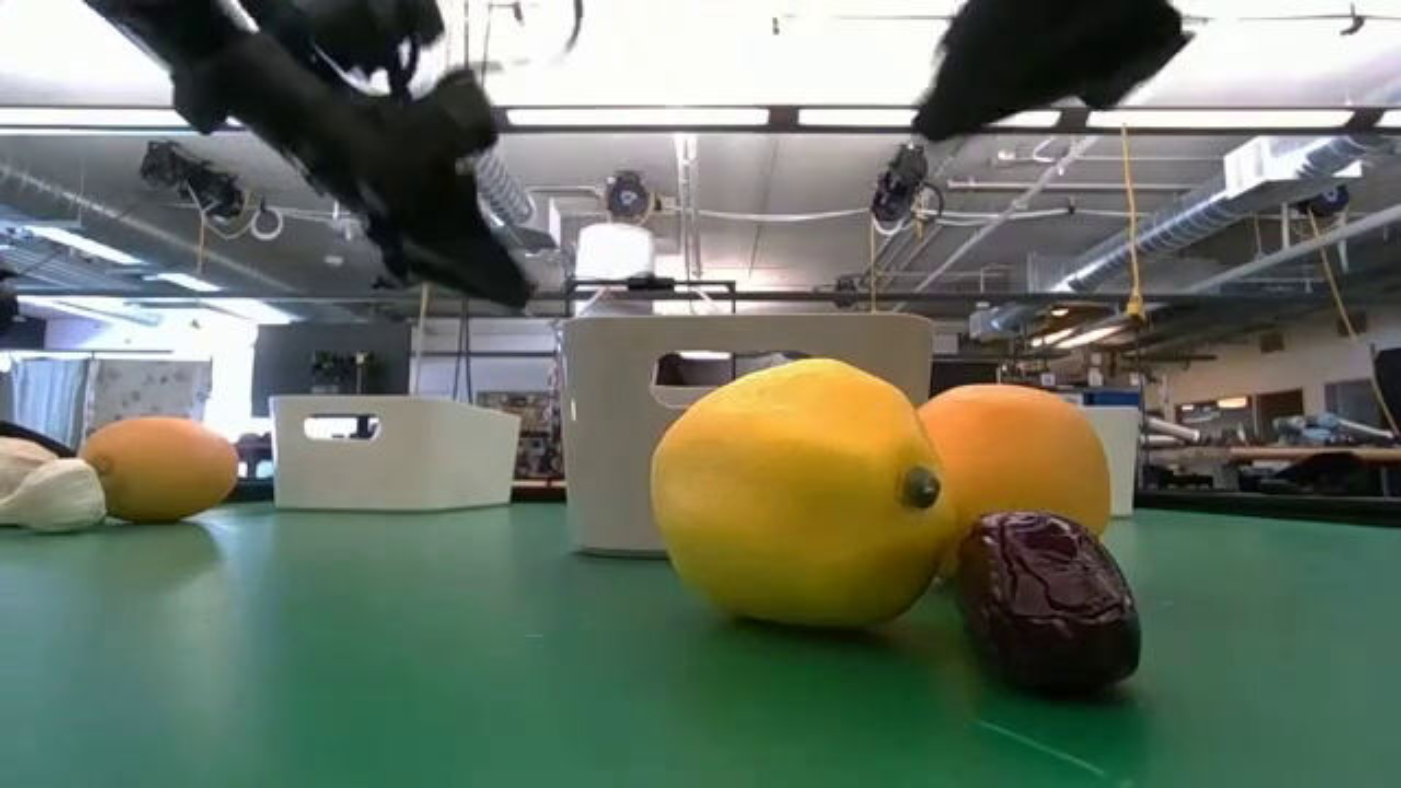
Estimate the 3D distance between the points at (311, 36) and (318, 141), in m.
0.07
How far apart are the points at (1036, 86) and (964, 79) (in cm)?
1.9
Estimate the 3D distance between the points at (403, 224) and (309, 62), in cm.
12.0
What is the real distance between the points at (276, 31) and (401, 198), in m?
0.12
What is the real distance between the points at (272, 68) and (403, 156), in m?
0.12
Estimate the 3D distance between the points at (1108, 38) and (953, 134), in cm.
4.7
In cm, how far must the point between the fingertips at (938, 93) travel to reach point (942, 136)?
1.8
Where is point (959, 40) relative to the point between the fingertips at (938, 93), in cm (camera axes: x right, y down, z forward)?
-0.3, -0.2, -2.1
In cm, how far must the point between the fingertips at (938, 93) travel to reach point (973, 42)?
2.2
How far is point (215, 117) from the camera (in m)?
0.42
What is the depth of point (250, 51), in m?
0.39
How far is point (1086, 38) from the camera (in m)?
0.18
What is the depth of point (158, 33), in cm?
38.7
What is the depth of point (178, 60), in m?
0.41
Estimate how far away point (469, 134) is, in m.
0.45
